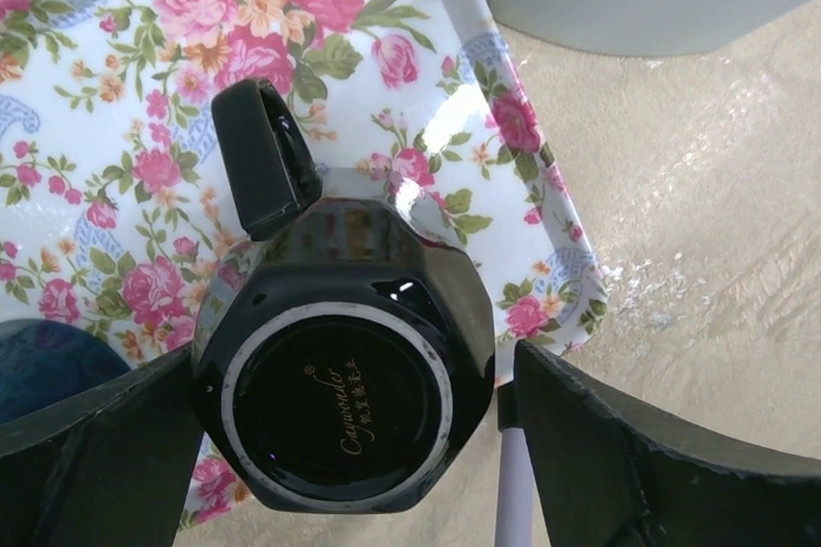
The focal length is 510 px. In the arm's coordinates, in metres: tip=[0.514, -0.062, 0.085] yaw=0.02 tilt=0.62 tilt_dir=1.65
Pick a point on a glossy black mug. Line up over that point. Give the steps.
Glossy black mug: pixel (344, 394)
Where the gripper would land: (364, 352)
Gap right in the image ≈ 0.000 m
Gap up in the image ≈ 0.008 m, after correcting for the viewing angle (in raw pixels, the point is below the landing spot)
Image right, in the arm's axes = (cos(yaw), sin(yaw)) = (cos(0.02), sin(0.02)) = (1.000, 0.020)
Image up, in the arm's axes = (-sin(yaw), cos(yaw)) = (-0.020, 1.000)
Move = gap right * image right + gap up * image up = 0.000 * (1.000, 0.020) + 0.008 * (-0.020, 1.000) = (0.000, 0.008) m
Target = tip + move = (0.514, -0.062) + (0.000, 0.008) = (0.514, -0.054) m
Length of the move = sqrt(0.000^2 + 0.008^2) = 0.008 m
Lined up before the move (within 0.02 m)? 0.008 < 0.02, so yes
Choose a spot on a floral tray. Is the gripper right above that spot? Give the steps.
Floral tray: pixel (62, 125)
Where the gripper would land: (364, 352)
Gap right in the image ≈ -0.122 m
Gap up in the image ≈ 0.068 m
Image right, in the arm's axes = (cos(yaw), sin(yaw)) = (cos(0.02), sin(0.02)) = (1.000, 0.020)
Image up, in the arm's axes = (-sin(yaw), cos(yaw)) = (-0.020, 1.000)
Move = gap right * image right + gap up * image up = -0.122 * (1.000, 0.020) + 0.068 * (-0.020, 1.000) = (-0.123, 0.066) m
Target = tip + move = (0.514, -0.062) + (-0.123, 0.066) = (0.391, 0.004) m
Length of the move = sqrt((-0.123)^2 + 0.066^2) = 0.140 m
Lined up (within 0.02 m)? 0.140 >= 0.02, so no
